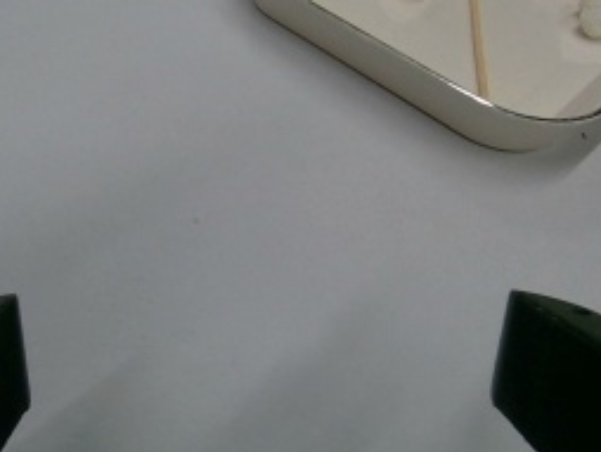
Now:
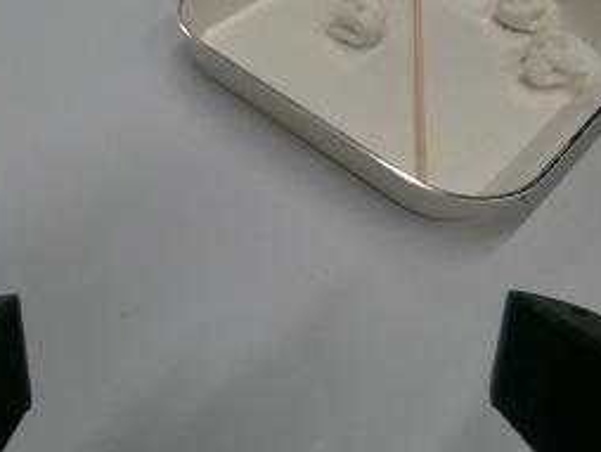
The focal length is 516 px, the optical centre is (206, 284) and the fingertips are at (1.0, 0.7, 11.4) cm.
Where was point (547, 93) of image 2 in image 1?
out of view
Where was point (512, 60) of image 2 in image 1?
[565, 13]
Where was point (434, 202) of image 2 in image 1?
[497, 124]
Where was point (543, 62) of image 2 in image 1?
[599, 12]
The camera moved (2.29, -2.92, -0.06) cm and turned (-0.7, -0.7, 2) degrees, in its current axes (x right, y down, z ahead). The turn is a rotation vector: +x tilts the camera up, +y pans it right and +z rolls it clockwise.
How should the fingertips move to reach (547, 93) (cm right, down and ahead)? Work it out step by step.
Match in image 1: out of view, so can't triangulate
Depth ≈ 20.5 cm
Right of the camera ≈ 13.7 cm
Down from the camera ≈ -7.7 cm
Offset = (right, down, depth) − fingertips = (13.7, -7.7, 20.5) − (1.0, 0.7, 11.4) = (12.7, -8.4, 9.1) cm
Is that point where the fingertips would close? no
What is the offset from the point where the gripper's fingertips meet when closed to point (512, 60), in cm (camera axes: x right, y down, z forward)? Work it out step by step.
Match in image 1: (565, 13)
Lens distortion: small
Corrected for the turn = (565, 13) rotated by (0.7, 0.7, -2) degrees = (567, -10)
Shift in y = -10 − 60 = -70 px
Pixels from centre = -10 − 284 = -294 px
Depth = (focal length × move down − pixels from centre × move ahead) / shift = (516 × (-2.92) − (-294) × (-0.06)) / (-70) = (-1506.72 − 17.64) / (-70) = -1524.36 / (-70) = 21.8 cm
Right of the camera = (x − centre x) × depth / focal length = (512 − 206) × 21.8 / 516 = 12.9 cm
Down from the camera = (y − centre y) × depth / focal length = (60 − 284) × 21.8 / 516 = -9.5 cm
Offset = (right, down, depth) − fingertips = (12.9, -9.5, 21.8) − (1.0, 0.7, 11.4) = (11.9, -10.2, 10.4) cm
Is that point where the fingertips would close? no
